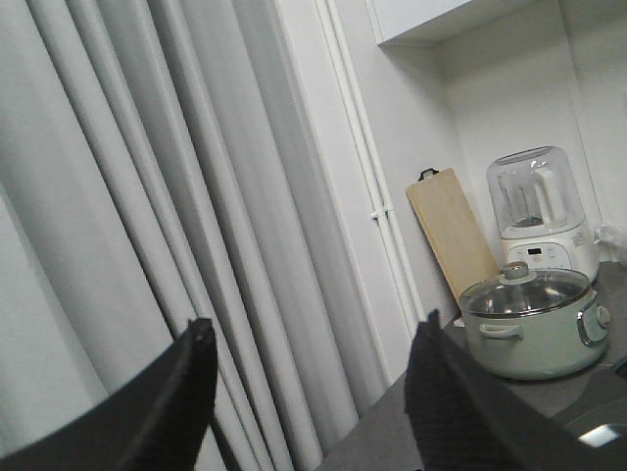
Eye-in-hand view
d_depth(the spot at pixel x=544, y=102, the spot at pixel x=329, y=380)	19 in
Distance (the spot at pixel x=221, y=57, the spot at pixel x=329, y=380)	24 in
farther one between the spot at pixel x=486, y=241 and the spot at pixel x=549, y=173	the spot at pixel x=486, y=241
farther object (the spot at pixel x=221, y=57 | the spot at pixel x=138, y=160)	the spot at pixel x=221, y=57
the spot at pixel x=553, y=343 observed depth	33 in
the spot at pixel x=138, y=160 distance from the spot at pixel x=544, y=102	46 in
